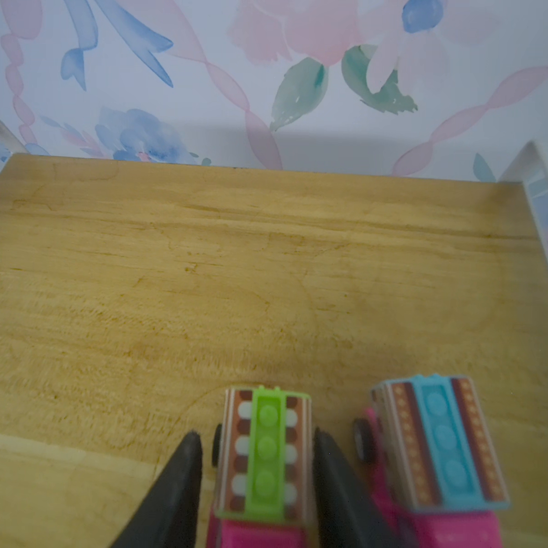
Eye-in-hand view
How far is the green roof at (265,455) laterally from where the fingertips are?
0.3 cm right
Quick one: in the hand's frame, is the blue roof at (441,441) up or down from the tool line, and how far?
1.6 cm up
Left/right offset of the blue roof at (441,441) with respect to the end effector?
4.8 cm right
